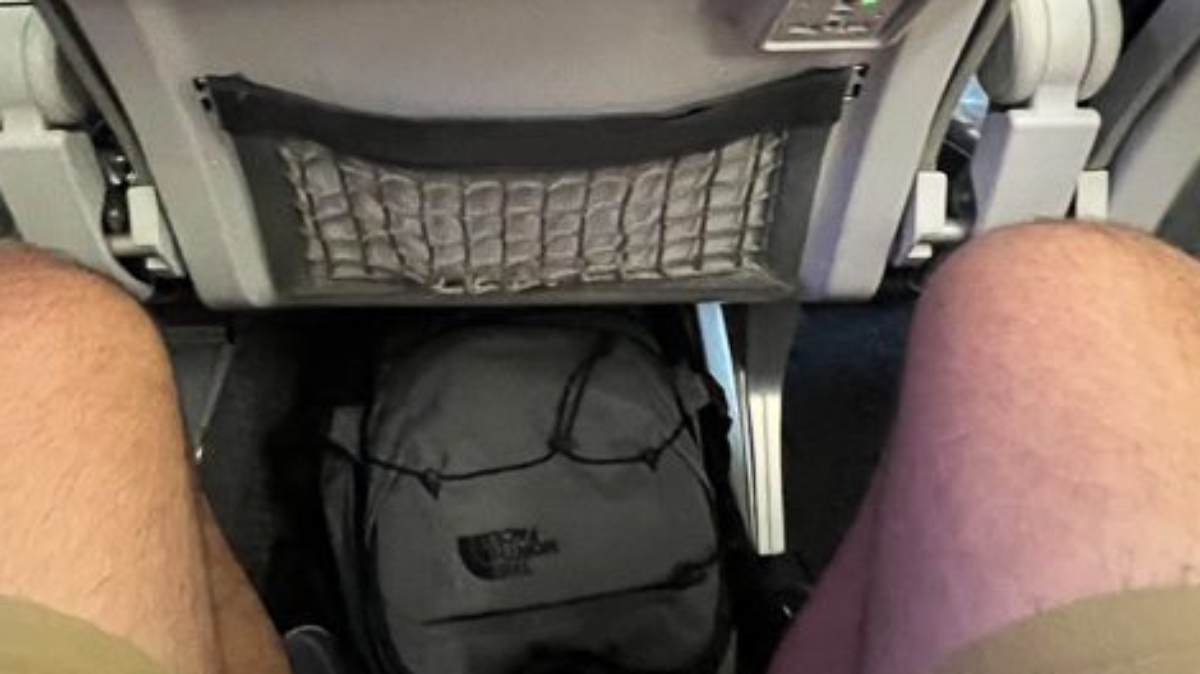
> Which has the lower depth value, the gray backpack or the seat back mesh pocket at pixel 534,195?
The nearer to the camera, of the gray backpack and the seat back mesh pocket at pixel 534,195, is the seat back mesh pocket.
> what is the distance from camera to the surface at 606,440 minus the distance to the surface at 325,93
The depth of the surface at 606,440 exceeds that of the surface at 325,93 by 334 millimeters.
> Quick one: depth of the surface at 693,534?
The camera sees the surface at 693,534 at a depth of 1223 millimeters.
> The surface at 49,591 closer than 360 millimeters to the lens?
no
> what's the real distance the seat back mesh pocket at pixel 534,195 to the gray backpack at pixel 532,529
Straight-line distance, the seat back mesh pocket at pixel 534,195 to the gray backpack at pixel 532,529: 337 millimeters.
